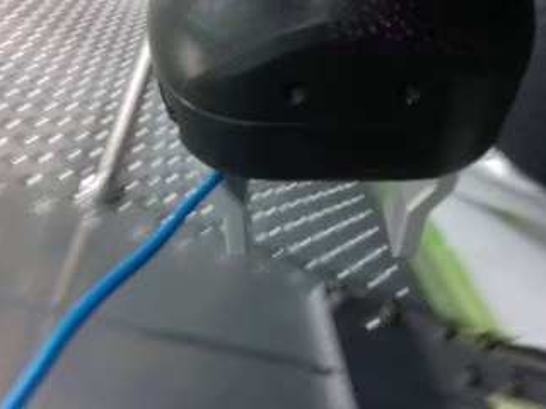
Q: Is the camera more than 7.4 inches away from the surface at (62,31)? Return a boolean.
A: True
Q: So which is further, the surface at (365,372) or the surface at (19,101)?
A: surface at (19,101)
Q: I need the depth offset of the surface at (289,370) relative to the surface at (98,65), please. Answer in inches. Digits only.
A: -6.2
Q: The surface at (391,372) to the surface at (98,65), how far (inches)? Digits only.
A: 10.8
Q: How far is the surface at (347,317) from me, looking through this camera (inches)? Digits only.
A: 9.5
